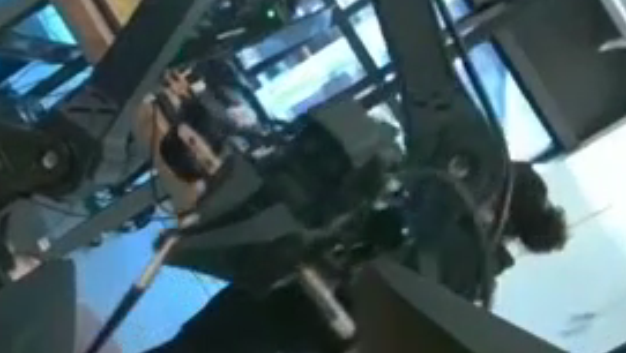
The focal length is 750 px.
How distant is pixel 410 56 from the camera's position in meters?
0.525

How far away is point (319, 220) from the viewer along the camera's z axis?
44.5 centimetres

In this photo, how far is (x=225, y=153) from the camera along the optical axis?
1.549 ft

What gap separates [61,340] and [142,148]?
48.2 cm

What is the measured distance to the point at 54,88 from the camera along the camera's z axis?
2839 millimetres

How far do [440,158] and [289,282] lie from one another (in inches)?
5.42

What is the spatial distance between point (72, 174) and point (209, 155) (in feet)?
0.378

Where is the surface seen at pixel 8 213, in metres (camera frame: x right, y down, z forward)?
(-0.243, 0.030, 0.566)

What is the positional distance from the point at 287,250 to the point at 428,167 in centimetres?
13.0

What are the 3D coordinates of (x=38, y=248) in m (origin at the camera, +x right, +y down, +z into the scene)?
(-0.240, 0.063, 0.625)

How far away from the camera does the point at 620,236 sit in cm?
471.7

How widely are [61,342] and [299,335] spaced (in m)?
0.395

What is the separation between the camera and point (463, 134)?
0.516m

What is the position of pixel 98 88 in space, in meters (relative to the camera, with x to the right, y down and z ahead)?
(-0.160, -0.065, 0.539)

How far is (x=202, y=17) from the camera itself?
56.1 cm

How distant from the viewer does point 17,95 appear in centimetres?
268.5

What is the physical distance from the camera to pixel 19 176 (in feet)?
1.731
